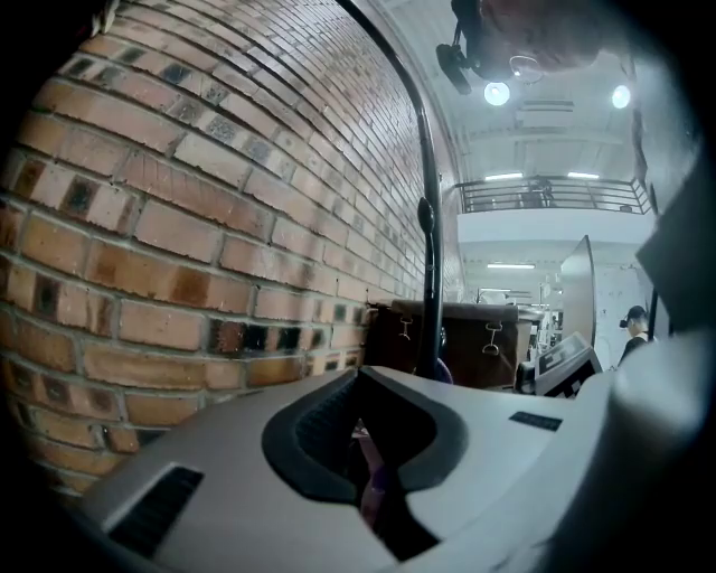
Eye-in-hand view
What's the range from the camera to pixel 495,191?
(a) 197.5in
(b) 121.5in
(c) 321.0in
b
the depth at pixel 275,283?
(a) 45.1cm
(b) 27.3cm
b
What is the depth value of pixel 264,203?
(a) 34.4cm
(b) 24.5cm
b
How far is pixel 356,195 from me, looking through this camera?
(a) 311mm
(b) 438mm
b
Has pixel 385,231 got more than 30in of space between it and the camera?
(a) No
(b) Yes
a
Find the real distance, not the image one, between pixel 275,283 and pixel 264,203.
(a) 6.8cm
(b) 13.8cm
b
